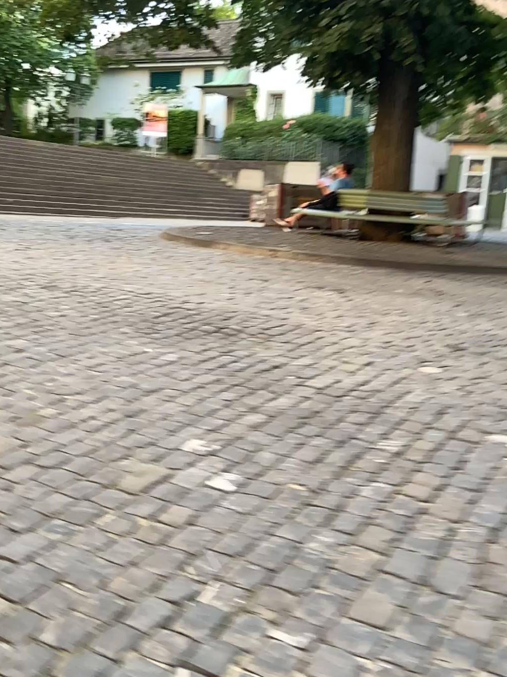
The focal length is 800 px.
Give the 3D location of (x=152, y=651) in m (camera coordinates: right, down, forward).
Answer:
(-0.25, 0.78, 1.98)

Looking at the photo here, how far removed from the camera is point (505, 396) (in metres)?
4.44

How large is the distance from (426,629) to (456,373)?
276 cm

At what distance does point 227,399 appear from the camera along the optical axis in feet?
13.1

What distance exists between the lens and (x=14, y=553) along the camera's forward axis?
7.73ft

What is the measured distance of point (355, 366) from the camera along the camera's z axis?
4791 millimetres

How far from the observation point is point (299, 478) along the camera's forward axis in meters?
3.13

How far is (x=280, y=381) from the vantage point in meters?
4.38

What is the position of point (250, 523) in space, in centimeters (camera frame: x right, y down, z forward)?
(-1, 63, 271)

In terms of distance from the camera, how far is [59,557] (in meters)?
2.36

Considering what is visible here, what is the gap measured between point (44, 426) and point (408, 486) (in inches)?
60.2

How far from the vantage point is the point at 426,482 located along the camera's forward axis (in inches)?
126

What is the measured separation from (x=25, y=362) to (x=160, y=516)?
186 centimetres

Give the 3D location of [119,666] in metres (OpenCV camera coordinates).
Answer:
(-0.32, 0.79, 1.92)

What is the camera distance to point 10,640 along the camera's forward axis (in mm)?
1963

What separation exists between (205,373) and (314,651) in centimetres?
243
